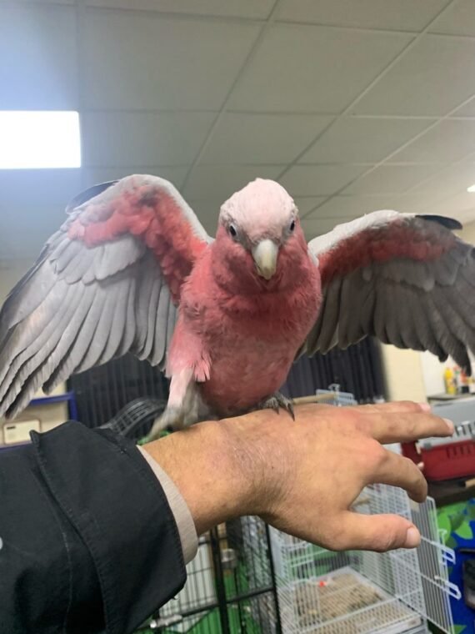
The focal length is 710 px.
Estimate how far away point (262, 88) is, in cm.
208.0
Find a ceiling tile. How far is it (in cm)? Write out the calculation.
Position in the image: (312, 67)
Endpoints: (234, 89), (409, 41)
Size in the image = √((409 - 234)² + (89 - 41)²) = 181 px
True size ≈ 51.6 cm
Depth = focal length · true size / size in the image = 710 · 51.6 / 181 = 202.4 cm
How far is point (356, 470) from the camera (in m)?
1.07
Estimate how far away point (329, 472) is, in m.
1.05
